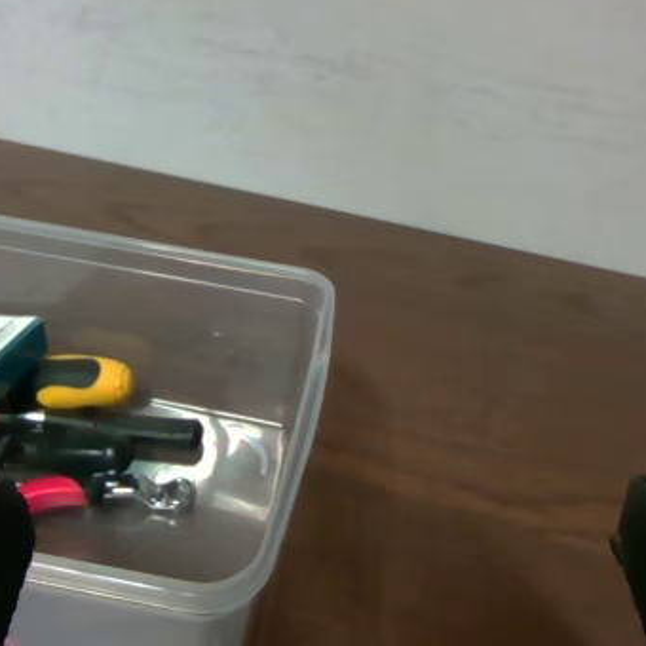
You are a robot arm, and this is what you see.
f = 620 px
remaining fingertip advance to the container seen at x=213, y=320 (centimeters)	22
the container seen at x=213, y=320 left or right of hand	left
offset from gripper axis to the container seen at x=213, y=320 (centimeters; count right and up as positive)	[-6, -7]
